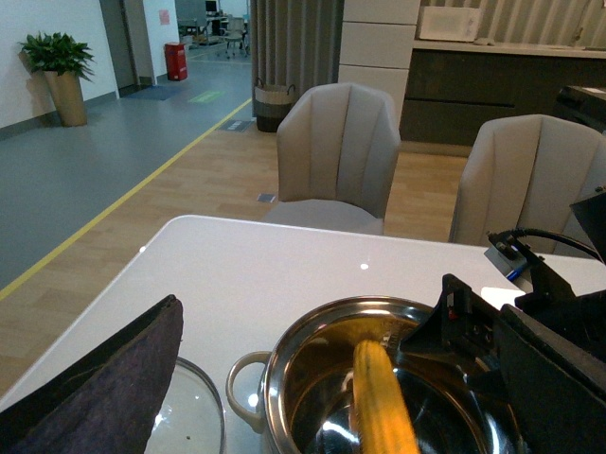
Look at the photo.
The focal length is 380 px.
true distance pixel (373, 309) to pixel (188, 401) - 256 millimeters
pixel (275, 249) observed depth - 771 millimeters
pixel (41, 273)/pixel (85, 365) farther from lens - Pixel (41, 273)
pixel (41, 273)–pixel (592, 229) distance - 2104 millimeters
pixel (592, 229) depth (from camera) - 238 millimeters
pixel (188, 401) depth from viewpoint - 465 millimeters
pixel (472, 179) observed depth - 1088 millimeters
